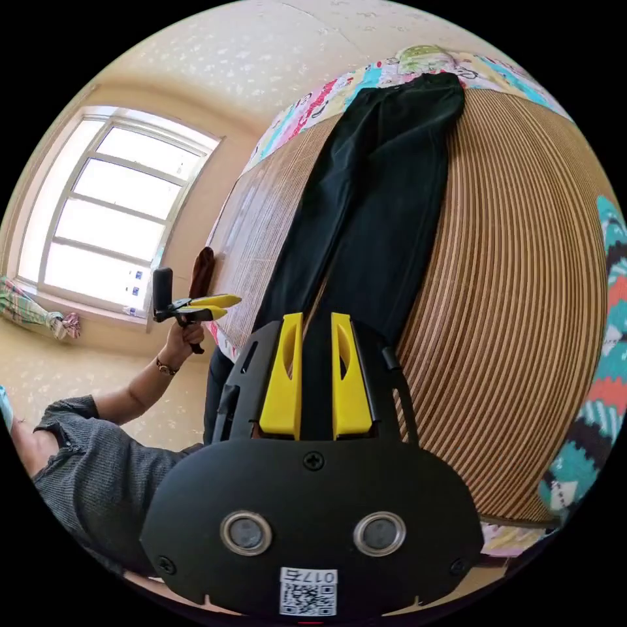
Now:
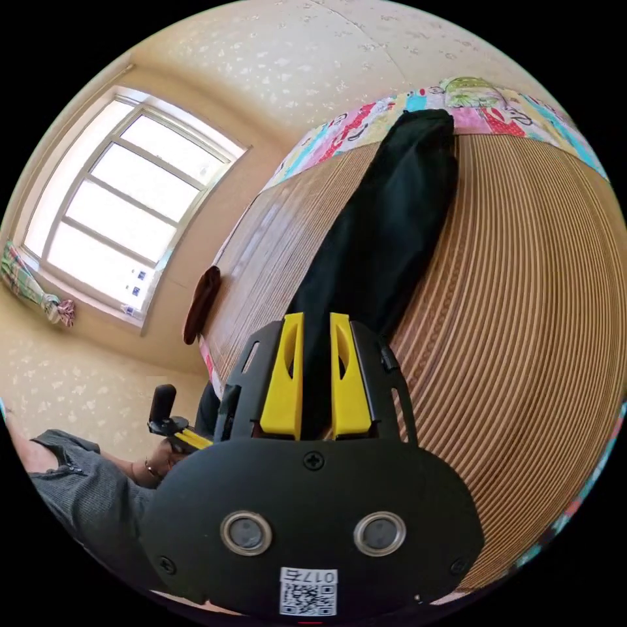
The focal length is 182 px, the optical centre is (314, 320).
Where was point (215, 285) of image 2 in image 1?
[210, 264]
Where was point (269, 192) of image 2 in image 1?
[247, 176]
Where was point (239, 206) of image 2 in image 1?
[221, 194]
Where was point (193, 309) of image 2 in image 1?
[194, 288]
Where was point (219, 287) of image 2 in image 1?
[215, 265]
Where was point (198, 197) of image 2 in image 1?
[180, 193]
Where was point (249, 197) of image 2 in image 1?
[230, 184]
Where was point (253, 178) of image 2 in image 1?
[231, 166]
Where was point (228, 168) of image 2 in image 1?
[206, 161]
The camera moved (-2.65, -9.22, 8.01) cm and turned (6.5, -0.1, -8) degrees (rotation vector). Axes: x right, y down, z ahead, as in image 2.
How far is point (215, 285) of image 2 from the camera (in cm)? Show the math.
In image 1: (210, 264)
Lens distortion: too large to triangulate
Estimated depth ≈ 68.5 cm
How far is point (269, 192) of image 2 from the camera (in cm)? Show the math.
In image 1: (247, 176)
Lens distortion: too large to triangulate
Estimated depth ≈ 78.5 cm
